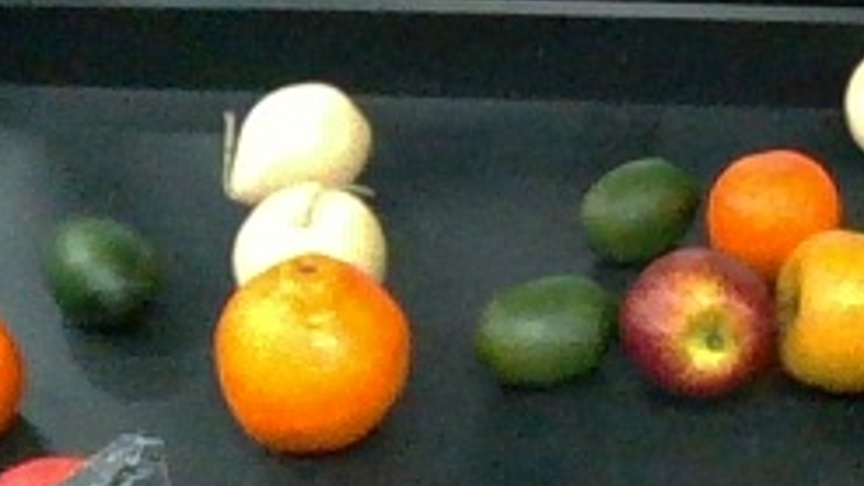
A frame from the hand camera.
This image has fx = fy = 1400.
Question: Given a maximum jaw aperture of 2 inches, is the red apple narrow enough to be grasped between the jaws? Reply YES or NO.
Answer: NO

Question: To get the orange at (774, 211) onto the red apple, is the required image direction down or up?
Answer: Down

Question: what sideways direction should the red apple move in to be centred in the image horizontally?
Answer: Left

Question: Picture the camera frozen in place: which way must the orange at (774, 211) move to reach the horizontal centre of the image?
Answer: Left

